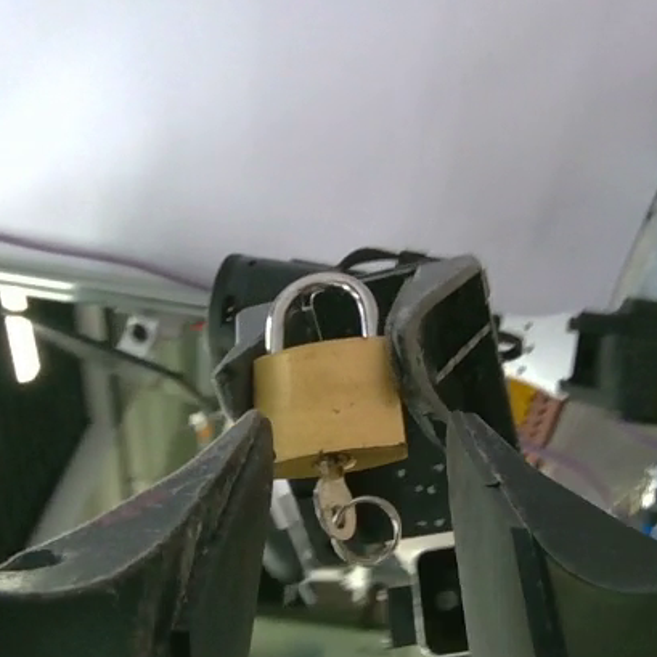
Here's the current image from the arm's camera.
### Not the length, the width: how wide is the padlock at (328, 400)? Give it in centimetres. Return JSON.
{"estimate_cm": 3.3}

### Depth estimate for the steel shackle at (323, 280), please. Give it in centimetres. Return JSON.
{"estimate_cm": 20.7}

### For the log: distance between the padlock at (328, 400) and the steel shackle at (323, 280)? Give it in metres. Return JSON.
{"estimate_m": 0.055}

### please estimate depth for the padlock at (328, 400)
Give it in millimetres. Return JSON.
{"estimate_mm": 162}

